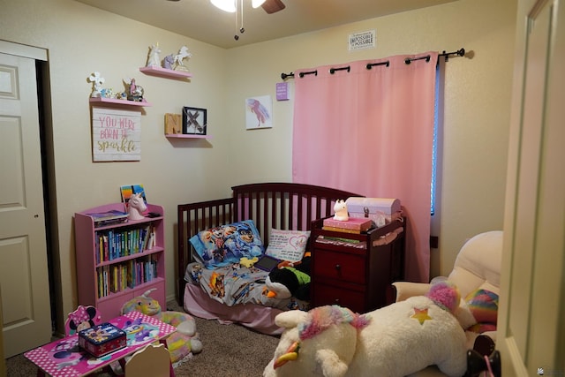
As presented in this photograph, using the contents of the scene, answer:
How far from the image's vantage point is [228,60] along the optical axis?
392 centimetres

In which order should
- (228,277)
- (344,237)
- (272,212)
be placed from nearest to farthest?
(344,237) → (228,277) → (272,212)

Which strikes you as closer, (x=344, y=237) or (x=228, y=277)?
(x=344, y=237)

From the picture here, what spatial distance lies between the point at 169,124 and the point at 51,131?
3.13 feet

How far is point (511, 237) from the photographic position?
2.66 feet

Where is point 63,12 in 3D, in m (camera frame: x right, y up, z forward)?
(-1.55, 1.24, 2.62)

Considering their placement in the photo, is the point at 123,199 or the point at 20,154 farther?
the point at 123,199

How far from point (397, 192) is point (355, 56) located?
1177 mm

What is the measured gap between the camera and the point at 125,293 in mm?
2850

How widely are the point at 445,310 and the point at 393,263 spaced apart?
3.26 ft

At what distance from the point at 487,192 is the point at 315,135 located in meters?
1.42

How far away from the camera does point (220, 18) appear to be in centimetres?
301

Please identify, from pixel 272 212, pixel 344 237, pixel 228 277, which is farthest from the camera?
pixel 272 212

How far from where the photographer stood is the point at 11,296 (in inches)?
99.0

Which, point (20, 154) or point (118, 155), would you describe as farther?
point (118, 155)

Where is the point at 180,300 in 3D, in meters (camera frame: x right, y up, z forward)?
(-0.92, -1.01, 3.36)

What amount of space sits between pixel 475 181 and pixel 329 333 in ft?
5.94

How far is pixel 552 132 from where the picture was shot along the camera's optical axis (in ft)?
1.95

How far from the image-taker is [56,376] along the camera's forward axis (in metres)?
1.66

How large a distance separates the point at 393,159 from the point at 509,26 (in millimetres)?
1139

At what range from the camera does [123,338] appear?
1895mm

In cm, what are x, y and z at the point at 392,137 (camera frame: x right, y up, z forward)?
(85, 40, 288)

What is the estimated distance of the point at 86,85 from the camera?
279cm
